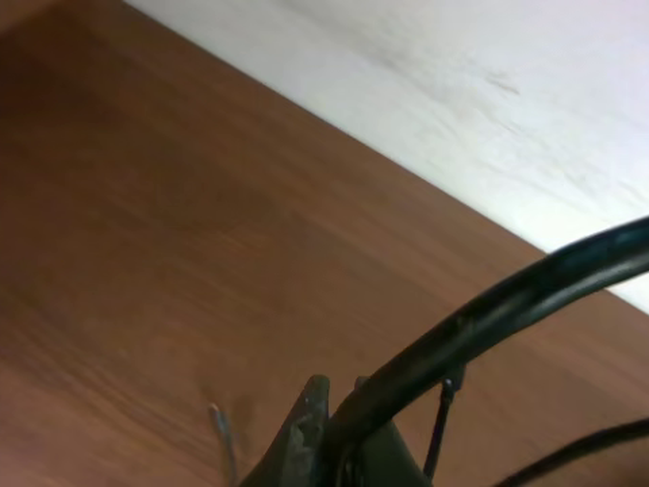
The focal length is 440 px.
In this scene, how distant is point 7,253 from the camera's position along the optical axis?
1.366 feet

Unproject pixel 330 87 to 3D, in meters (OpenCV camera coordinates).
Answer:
(0.008, -0.198, 0.557)

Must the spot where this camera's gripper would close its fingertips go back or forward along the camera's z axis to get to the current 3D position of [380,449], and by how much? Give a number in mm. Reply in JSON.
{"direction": "back", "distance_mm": 32}

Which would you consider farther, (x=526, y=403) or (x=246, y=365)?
(x=526, y=403)

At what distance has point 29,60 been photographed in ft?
1.717

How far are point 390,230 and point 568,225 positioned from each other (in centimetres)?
23.2

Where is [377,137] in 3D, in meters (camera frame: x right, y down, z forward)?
(0.072, -0.141, 0.581)

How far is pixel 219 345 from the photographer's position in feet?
1.395

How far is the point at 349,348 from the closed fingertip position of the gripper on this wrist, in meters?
0.369

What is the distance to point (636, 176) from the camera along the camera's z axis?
18.01 inches

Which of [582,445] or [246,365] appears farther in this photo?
[582,445]

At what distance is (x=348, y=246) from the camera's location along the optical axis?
1.686ft

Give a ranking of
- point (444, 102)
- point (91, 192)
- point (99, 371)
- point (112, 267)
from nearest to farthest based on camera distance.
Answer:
point (99, 371)
point (112, 267)
point (91, 192)
point (444, 102)

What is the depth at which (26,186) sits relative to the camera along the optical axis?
45.2 cm

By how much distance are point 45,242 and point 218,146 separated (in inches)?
8.20

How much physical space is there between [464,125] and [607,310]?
325 millimetres

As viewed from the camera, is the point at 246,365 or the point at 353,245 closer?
the point at 246,365

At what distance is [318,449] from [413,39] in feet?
1.576

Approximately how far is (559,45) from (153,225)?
0.439 m

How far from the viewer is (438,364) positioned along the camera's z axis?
0.063 meters

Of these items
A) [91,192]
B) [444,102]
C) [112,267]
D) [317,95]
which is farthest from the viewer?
[317,95]

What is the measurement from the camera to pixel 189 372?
40.7 cm

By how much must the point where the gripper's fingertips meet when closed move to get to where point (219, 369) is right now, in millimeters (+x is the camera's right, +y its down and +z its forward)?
(-101, 84, 319)

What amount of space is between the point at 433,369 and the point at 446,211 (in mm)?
540

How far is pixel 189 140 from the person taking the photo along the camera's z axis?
1.733 feet

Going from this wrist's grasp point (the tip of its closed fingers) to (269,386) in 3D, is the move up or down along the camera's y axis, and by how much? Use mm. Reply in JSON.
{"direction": "down", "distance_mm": 101}

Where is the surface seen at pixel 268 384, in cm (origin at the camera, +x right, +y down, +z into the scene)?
(-5.3, 13.4, 41.9)
